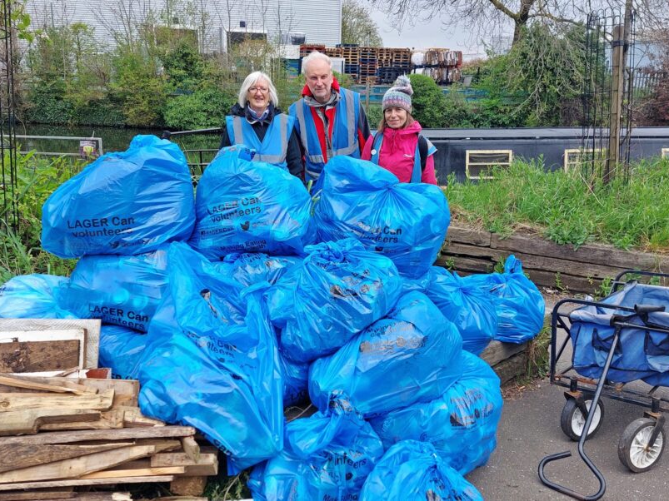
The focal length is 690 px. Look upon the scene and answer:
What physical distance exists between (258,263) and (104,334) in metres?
0.85

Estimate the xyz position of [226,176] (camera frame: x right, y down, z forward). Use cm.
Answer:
(-57, -38, 361)

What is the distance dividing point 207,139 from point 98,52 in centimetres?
1312

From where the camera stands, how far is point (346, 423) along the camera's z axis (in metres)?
3.02

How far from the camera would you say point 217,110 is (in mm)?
24690

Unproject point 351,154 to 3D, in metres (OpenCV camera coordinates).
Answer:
(0.12, -0.66, 4.73)

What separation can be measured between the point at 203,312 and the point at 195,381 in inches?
17.4

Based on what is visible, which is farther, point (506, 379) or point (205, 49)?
point (205, 49)

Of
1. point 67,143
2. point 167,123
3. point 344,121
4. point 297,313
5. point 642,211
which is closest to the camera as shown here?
point 297,313

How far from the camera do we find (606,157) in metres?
7.75

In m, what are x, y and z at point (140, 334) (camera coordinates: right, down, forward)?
(-0.98, 0.43, 3.48)

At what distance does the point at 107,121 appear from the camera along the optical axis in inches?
1037

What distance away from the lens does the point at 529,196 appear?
7050mm

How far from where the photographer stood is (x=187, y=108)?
80.7 feet

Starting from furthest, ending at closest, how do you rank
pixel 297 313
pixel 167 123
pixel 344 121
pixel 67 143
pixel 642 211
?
1. pixel 167 123
2. pixel 67 143
3. pixel 642 211
4. pixel 344 121
5. pixel 297 313

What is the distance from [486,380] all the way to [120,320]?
189 centimetres

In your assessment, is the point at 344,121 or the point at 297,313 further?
the point at 344,121

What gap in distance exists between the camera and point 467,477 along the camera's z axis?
351 cm

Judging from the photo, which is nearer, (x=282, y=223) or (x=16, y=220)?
(x=282, y=223)

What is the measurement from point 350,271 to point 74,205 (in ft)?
4.49

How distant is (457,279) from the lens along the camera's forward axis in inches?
174

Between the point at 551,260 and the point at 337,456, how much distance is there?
4.20 metres

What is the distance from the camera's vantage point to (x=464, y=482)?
2914mm
